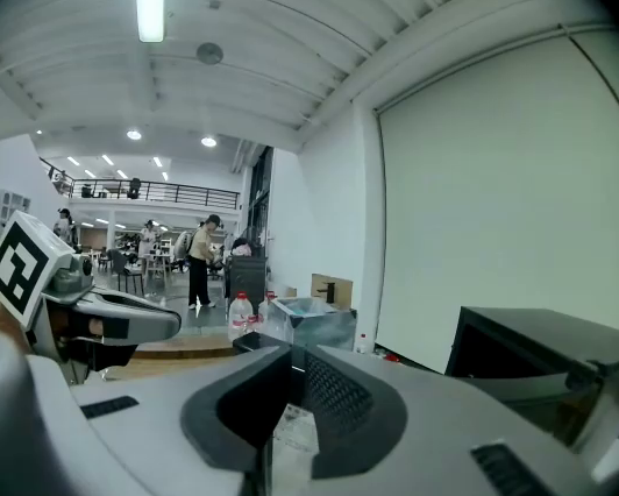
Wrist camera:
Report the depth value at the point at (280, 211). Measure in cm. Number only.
285.9
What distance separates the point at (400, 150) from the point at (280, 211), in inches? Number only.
78.7
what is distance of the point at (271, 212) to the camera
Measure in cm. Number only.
328.7
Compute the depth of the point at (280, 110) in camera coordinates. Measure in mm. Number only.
1937
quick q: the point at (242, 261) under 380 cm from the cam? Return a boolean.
true
